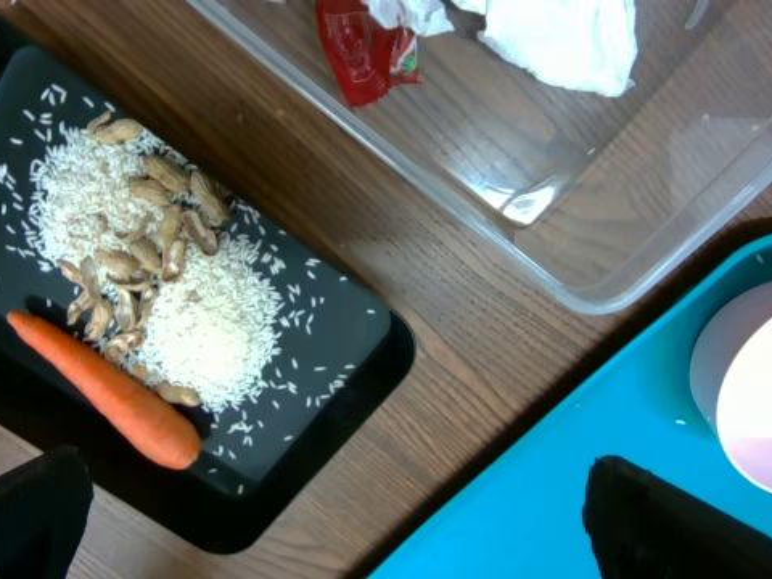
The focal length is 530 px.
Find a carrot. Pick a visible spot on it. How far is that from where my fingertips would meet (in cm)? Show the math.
Where the fingertips would meet: at (334, 475), depth: about 9.5 cm
Carrot: at (161, 433), depth: about 30.4 cm
Forward = object depth - fingertip depth = 30.4 - 9.5 = 20.9 cm
Right of the fingertips: about -10.3 cm
Down from the fingertips: about 5.0 cm
Distance = sqrt(forward^2 + right^2 + down^2) = sqrt(20.9^2 + (-10.3)^2 + 5.0^2) = 23.8 cm
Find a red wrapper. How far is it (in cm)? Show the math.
Location: (372, 50)
Opposite edges: (328, 58), (401, 29)
Size in the image = sqrt((401 - 328)^2 + (58 - 29)^2) = 79 px
Real size: about 3.4 cm
Depth = focal length * real size / size in the image = 530 * 3.4 / 79 = 22.8 cm
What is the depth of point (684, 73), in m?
0.258
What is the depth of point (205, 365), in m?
0.309
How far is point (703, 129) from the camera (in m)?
0.266
